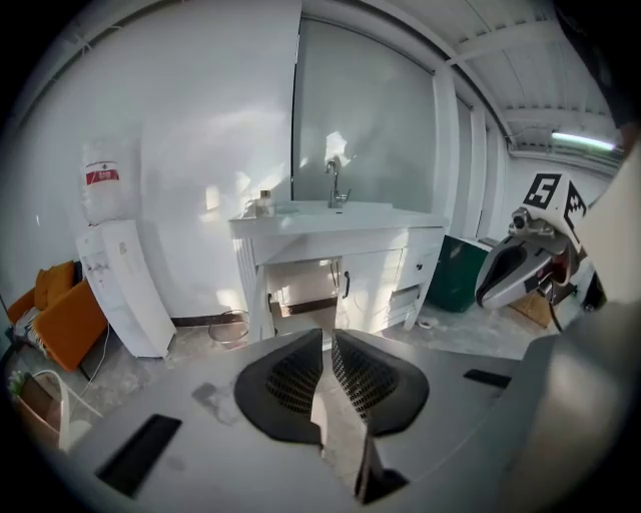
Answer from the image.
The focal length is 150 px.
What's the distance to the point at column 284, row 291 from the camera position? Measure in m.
That's 1.040 m.

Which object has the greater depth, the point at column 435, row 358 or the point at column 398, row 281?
The point at column 398, row 281, by depth.

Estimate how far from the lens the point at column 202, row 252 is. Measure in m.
Maybe 0.768 m.

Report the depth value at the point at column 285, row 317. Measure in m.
The point at column 285, row 317 sits about 0.830 m away.

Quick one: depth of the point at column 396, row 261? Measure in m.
Estimated at 0.630 m.

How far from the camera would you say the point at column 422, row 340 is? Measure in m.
Its depth is about 0.854 m.

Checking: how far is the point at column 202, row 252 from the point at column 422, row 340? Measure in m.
approx 1.532 m

